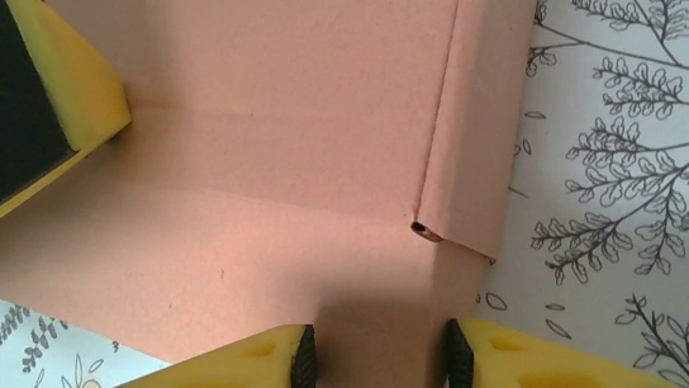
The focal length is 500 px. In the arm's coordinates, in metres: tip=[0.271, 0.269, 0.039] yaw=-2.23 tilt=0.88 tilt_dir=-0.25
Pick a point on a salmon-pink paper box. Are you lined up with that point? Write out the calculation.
Salmon-pink paper box: at (312, 20)
Where the gripper would land, going straight down: (382, 345)
Gap right in the picture ≈ -0.007 m
Gap up in the picture ≈ 0.065 m
Picture right, in the arm's axes = (cos(yaw), sin(yaw)) = (cos(-2.23), sin(-2.23)) = (-0.612, -0.790)
Picture up, in the arm's axes = (-sin(yaw), cos(yaw)) = (0.790, -0.612)
Move = gap right × picture right + gap up × picture up = -0.007 × (-0.612, -0.790) + 0.065 × (0.790, -0.612) = (0.056, -0.034) m
New position = tip + move = (0.271, 0.269) + (0.056, -0.034) = (0.327, 0.235) m
Distance to move = √(0.056² + (-0.034)²) = 0.066 m
Lined up (within 0.02 m)? 0.066 ≥ 0.02, so no
